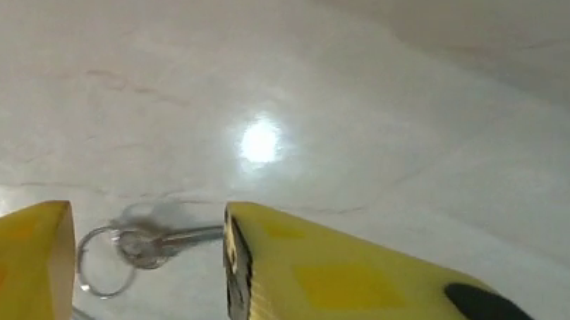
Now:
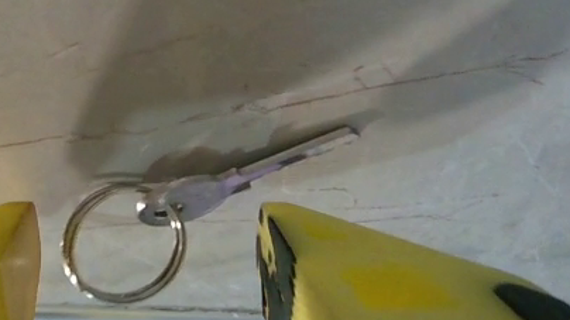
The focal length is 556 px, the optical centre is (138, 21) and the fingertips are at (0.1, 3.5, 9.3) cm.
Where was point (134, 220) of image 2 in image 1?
[116, 254]
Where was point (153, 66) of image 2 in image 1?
[121, 158]
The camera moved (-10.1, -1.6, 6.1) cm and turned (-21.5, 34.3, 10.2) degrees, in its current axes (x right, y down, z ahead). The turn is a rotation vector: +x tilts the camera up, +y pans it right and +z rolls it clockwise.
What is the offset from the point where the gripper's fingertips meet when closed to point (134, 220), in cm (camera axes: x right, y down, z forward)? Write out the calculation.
Match in image 1: (116, 254)
Lens distortion: small
Corrected for the turn = (116, 254) rotated by (21.5, -34.3, -10.2) degrees = (-223, 84)
Disparity in x = -223 - 134 = -357 px
Pixels from centre = -223 - 138 = -361 px
Depth = (focal length × move right - pixels from centre × move ahead) / disparity = (556 × (-10.1) - (-361) × 6.1) / (-357) = (-5615.6 - (-2202.1)) / (-357) = -3413.5 / (-357) = 9.6 cm
Right of the camera = (x - centre x) × depth / focal length = (134 - 138) × 9.6 / 556 = -0.1 cm
Down from the camera = (y - centre y) × depth / focal length = (220 - 21) × 9.6 / 556 = 3.4 cm
Offset = (right, down, depth) - fingertips = (-0.1, 3.4, 9.6) - (0.1, 3.5, 9.3) = (-0.2, -0.1, 0.3) cm
Between the fingers? yes
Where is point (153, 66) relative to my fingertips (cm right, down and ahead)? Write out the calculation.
Match in image 1: (121, 158)
Lens distortion: small
Corrected for the turn = (121, 158) rotated by (21.5, -34.3, -10.2) degrees = (-252, -17)
Disparity in x = -252 - 153 = -405 px
Pixels from centre = -252 - 138 = -390 px
Depth = (focal length × move right - pixels from centre × move ahead) / disparity = (556 × (-10.1) - (-390) × 6.1) / (-405) = (-5615.6 - (-2379)) / (-405) = -3236.6 / (-405) = 8.0 cm
Right of the camera = (x - centre x) × depth / focal length = (153 - 138) × 8.0 / 556 = 0.2 cm
Down from the camera = (y - centre y) × depth / focal length = (66 - 21) × 8.0 / 556 = 0.6 cm
Offset = (right, down, depth) - fingertips = (0.2, 0.6, 8.0) - (0.1, 3.5, 9.3) = (0.1, -2.9, -1.3) cm
Between the fingers? no
